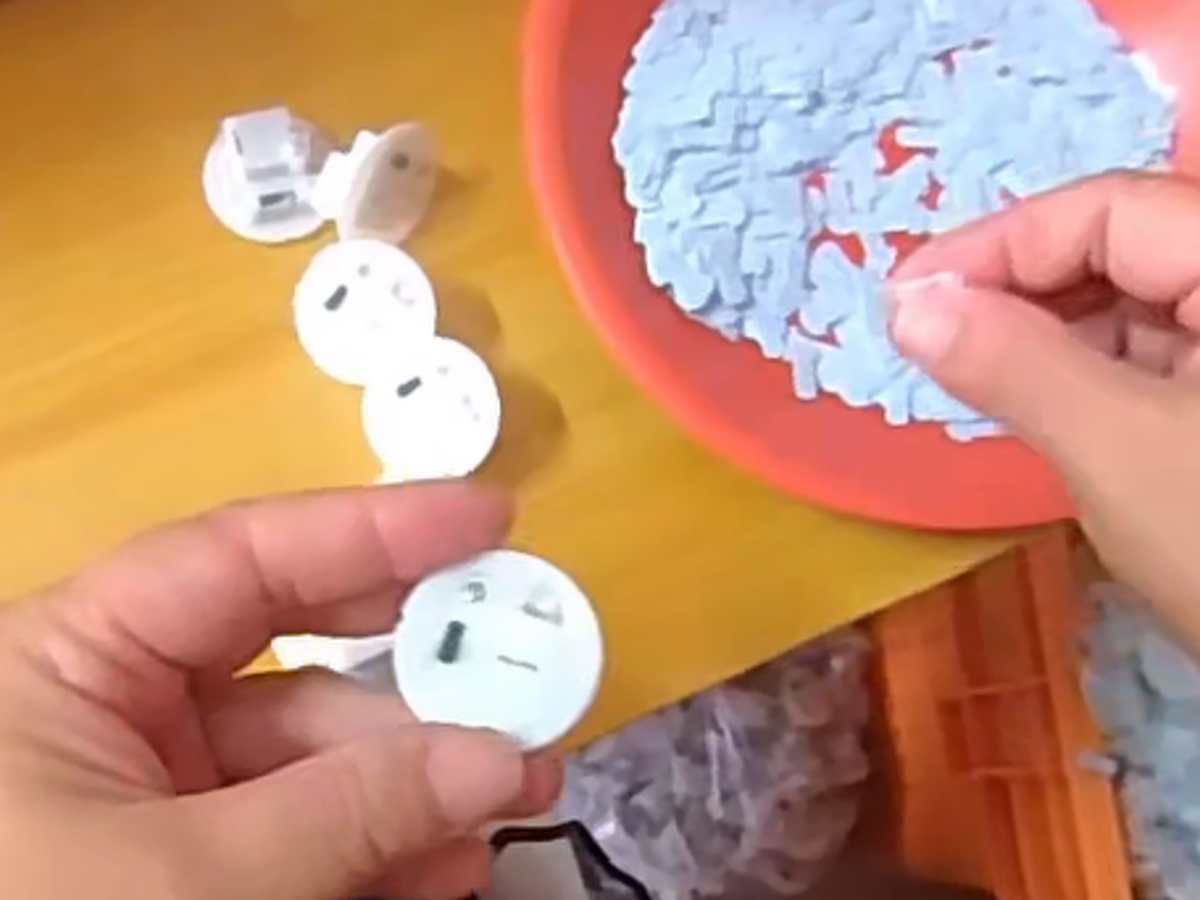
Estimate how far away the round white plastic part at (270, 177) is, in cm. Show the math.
Endpoints: (272, 108), (272, 247)
Real size ≈ 3.3 cm
Size in the image = 247 - 108 = 139 px
Focal length ≈ 1550 px
Depth = focal length · real size / size in the image = 1550 · 3.3 / 139 = 36.8 cm
